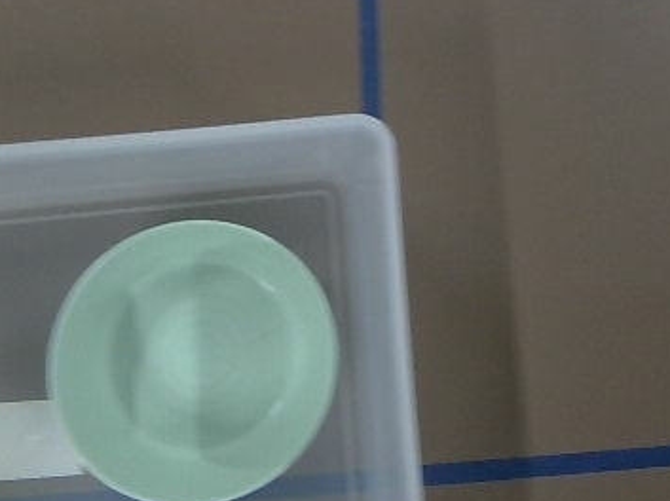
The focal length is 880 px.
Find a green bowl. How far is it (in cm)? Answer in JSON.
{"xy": [192, 352], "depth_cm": 41.7}
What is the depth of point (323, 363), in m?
0.392
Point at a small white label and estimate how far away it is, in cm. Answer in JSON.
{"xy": [25, 443], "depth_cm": 40.4}
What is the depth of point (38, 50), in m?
0.428
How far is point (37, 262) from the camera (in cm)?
41.6
